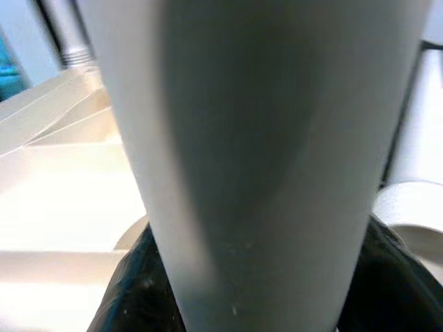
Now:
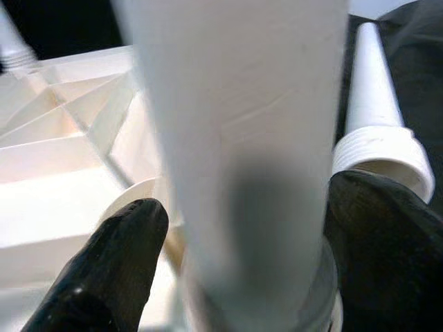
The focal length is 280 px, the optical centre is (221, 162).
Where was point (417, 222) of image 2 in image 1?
on the gripper
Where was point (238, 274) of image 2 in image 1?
out of view
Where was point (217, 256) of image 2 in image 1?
out of view
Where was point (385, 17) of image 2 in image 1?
out of view
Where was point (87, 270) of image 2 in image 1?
on the gripper
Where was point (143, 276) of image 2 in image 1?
on the gripper
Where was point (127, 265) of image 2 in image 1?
on the gripper
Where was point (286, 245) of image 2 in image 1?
out of view
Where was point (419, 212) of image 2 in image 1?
on the gripper
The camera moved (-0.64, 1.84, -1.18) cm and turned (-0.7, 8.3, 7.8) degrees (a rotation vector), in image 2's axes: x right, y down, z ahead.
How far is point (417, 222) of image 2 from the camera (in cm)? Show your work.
Same point in image 1: it moves with the camera, so can't triangulate
Depth: about 6.1 cm
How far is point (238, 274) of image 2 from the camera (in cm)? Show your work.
Same point in image 1: out of view, so can't triangulate
Depth: about 7.2 cm
